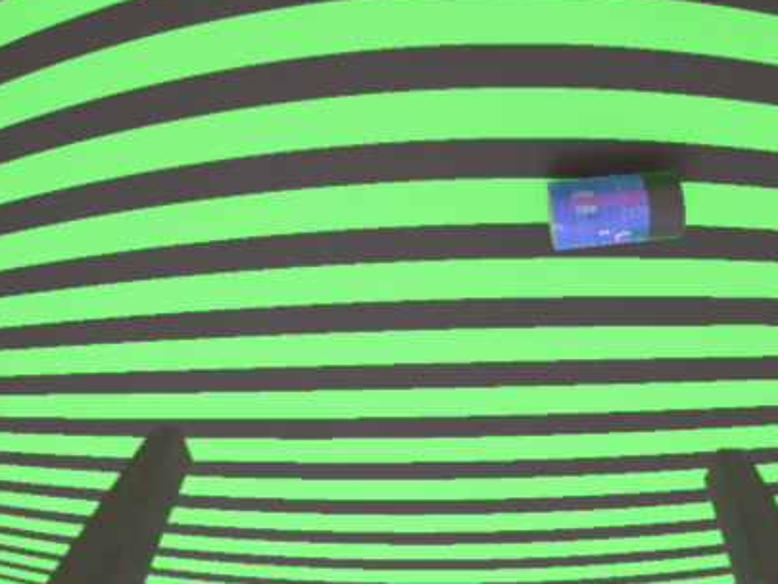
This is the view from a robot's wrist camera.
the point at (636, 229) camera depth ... 20 cm.
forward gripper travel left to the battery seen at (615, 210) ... 12 cm.
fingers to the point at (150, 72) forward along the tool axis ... 14 cm.
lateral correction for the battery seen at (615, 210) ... Right by 6 cm.
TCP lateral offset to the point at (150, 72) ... Left by 12 cm.
